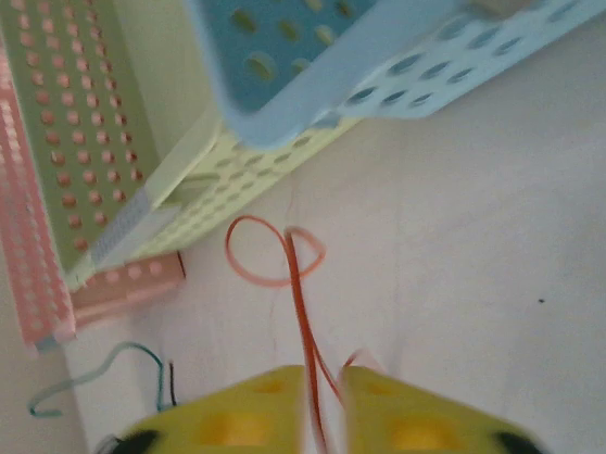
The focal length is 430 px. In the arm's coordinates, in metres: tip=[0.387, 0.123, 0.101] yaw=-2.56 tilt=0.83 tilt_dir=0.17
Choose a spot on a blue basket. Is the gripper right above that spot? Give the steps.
Blue basket: at (307, 48)
Spot straight below the gripper: (492, 299)
Gap right in the picture ~ -0.042 m
Gap up in the picture ~ 0.084 m
Picture right, in the arm's axes = (cos(yaw), sin(yaw)) = (cos(-2.56), sin(-2.56)) = (-0.836, -0.549)
Picture up, in the arm's axes = (-sin(yaw), cos(yaw)) = (0.549, -0.836)
Move = gap right * picture right + gap up * picture up = -0.042 * (-0.836, -0.549) + 0.084 * (0.549, -0.836) = (0.081, -0.047) m
New position = tip + move = (0.387, 0.123) + (0.081, -0.047) = (0.468, 0.076) m
Distance to move = sqrt(0.081**2 + (-0.047)**2) = 0.094 m
Lined up (within 0.02 m)? 0.094 >= 0.02, so no
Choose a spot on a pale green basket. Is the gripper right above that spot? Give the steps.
Pale green basket: at (141, 167)
Spot straight below the gripper: (492, 299)
Gap right in the picture ~ -0.248 m
Gap up in the picture ~ 0.043 m
Picture right, in the arm's axes = (cos(yaw), sin(yaw)) = (cos(-2.56), sin(-2.56)) = (-0.836, -0.549)
Picture up, in the arm's axes = (-sin(yaw), cos(yaw)) = (0.549, -0.836)
Move = gap right * picture right + gap up * picture up = -0.248 * (-0.836, -0.549) + 0.043 * (0.549, -0.836) = (0.231, 0.100) m
New position = tip + move = (0.387, 0.123) + (0.231, 0.100) = (0.618, 0.223) m
Distance to move = sqrt(0.231**2 + 0.100**2) = 0.252 m
Lined up (within 0.02 m)? 0.252 >= 0.02, so no
